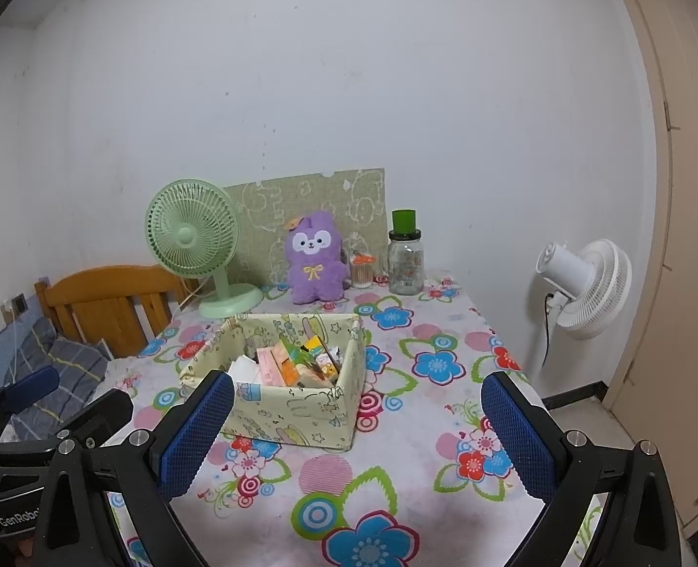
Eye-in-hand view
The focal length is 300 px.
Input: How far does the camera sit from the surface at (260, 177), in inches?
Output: Looks like 28 in.
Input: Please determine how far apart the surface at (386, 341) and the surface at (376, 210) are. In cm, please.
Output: Roughly 37 cm.
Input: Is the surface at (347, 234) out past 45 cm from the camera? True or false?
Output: True.
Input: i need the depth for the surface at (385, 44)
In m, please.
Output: I'd estimate 0.57 m.
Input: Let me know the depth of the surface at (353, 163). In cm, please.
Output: 70 cm from the camera.
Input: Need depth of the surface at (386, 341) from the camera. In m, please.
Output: I'd say 0.50 m.
